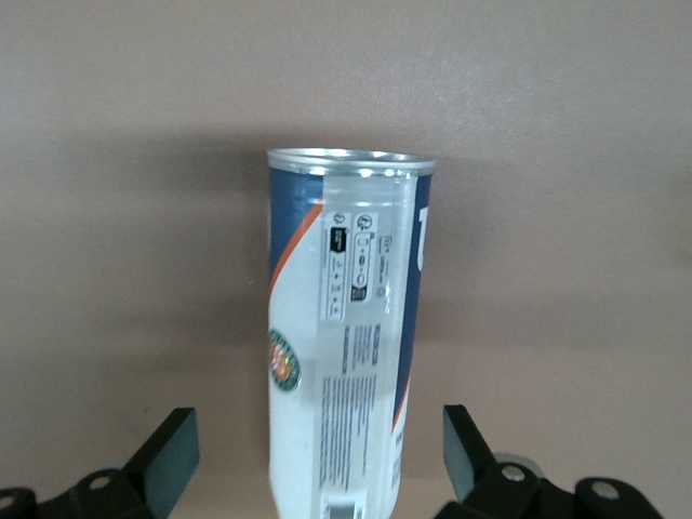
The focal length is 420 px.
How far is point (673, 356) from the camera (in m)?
0.24
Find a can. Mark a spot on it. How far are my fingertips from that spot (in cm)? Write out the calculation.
Where the fingertips would meet: pixel (320, 413), depth ≈ 16.4 cm
Can: pixel (347, 208), depth ≈ 15.4 cm
Ahead = object depth − fingertip depth = 15.4 − 16.4 = -1.0 cm
Right of the fingertips ≈ 1.0 cm
Down from the fingertips ≈ -7.9 cm
Distance = √(ahead² + right² + down²) = √((-1.0)² + 1.0² + (-7.9)²) = 8.0 cm
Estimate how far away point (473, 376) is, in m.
0.25
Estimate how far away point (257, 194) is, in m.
0.22
